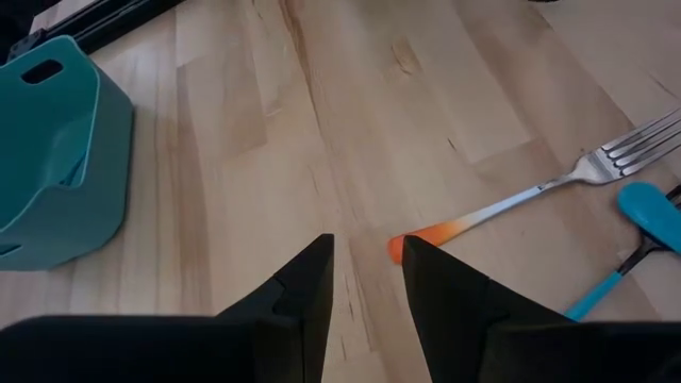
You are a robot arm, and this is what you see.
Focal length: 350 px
[request] how far is the orange-handled fork at column 511, row 202 off the gripper centerline, left or right?
[reply] 8.9 cm right
[request] Tell me whether the jaws would still fall short of the orange-handled fork at column 511, row 202 once pushed 4 cm along their axis.
[reply] Yep
